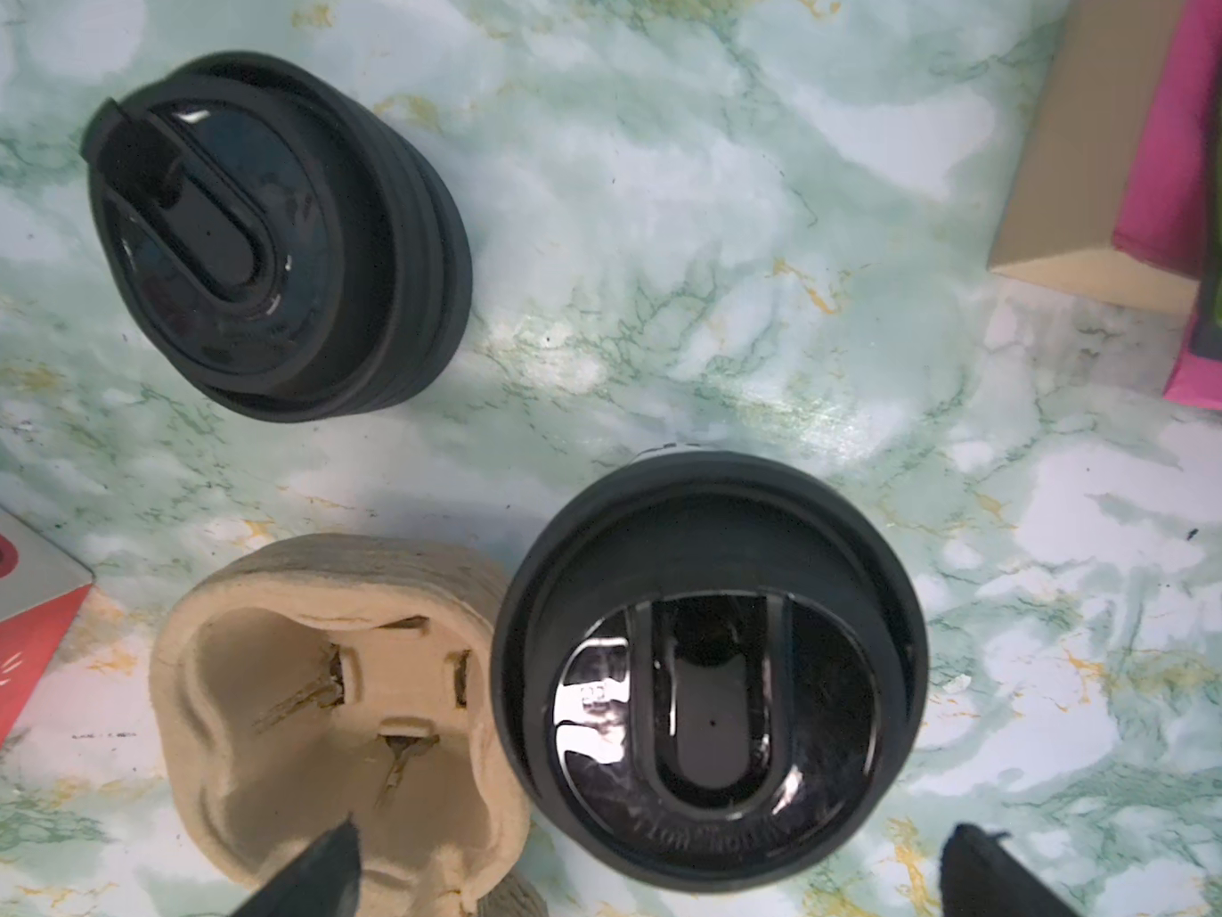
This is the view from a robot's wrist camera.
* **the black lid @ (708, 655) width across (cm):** 7.8
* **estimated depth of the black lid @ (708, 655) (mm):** 104
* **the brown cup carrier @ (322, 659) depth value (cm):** 20.5
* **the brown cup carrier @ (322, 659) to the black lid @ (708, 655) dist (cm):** 16.0
